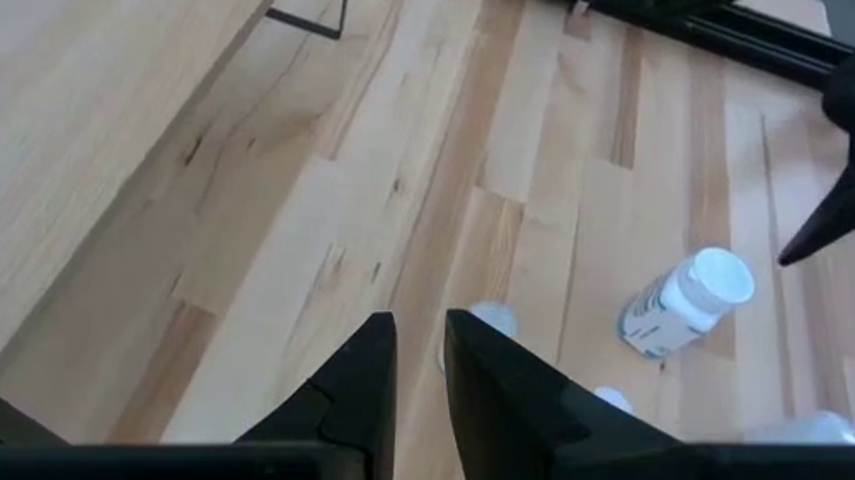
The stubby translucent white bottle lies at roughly 13.6 inches from the camera.
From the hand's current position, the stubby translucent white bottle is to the right.
